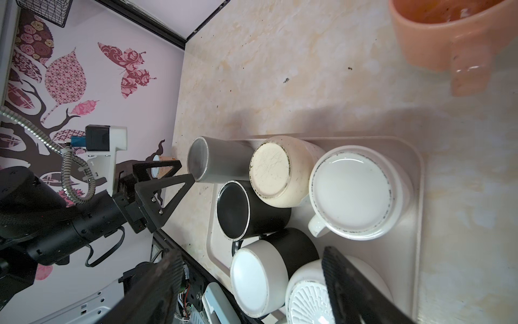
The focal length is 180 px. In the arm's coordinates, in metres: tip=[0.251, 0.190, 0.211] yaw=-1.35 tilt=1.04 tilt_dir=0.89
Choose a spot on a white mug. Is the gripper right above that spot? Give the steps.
White mug: at (360, 186)
Going straight down, the gripper lands at: (337, 234)
Offset right in the image ~ 0.027 m
Offset up in the image ~ 0.041 m
Image right, in the arm's axes = (cos(yaw), sin(yaw)) = (cos(-1.35), sin(-1.35)) = (0.219, -0.976)
Image up, in the arm's axes = (-sin(yaw), cos(yaw)) = (0.976, 0.219)
Move = offset right * image right + offset up * image up = 0.027 * (0.219, -0.976) + 0.041 * (0.976, 0.219) = (0.046, -0.017) m
Target = tip + move = (0.251, 0.190) + (0.046, -0.017) = (0.297, 0.173) m
Distance to move = sqrt(0.046**2 + (-0.017)**2) = 0.049 m
Lined up (within 0.02 m)? 0.049 >= 0.02, so no
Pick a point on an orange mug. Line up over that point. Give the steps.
Orange mug: at (450, 34)
Going straight down, the gripper lands at: (337, 234)
Offset right in the image ~ 0.103 m
Offset up in the image ~ 0.138 m
Image right, in the arm's axes = (cos(yaw), sin(yaw)) = (cos(-1.35), sin(-1.35)) = (0.219, -0.976)
Image up, in the arm's axes = (-sin(yaw), cos(yaw)) = (0.976, 0.219)
Move = offset right * image right + offset up * image up = 0.103 * (0.219, -0.976) + 0.138 * (0.976, 0.219) = (0.157, -0.070) m
Target = tip + move = (0.251, 0.190) + (0.157, -0.070) = (0.408, 0.120) m
Distance to move = sqrt(0.157**2 + (-0.070)**2) = 0.172 m
Lined up already (within 0.02 m)? 0.172 >= 0.02, so no
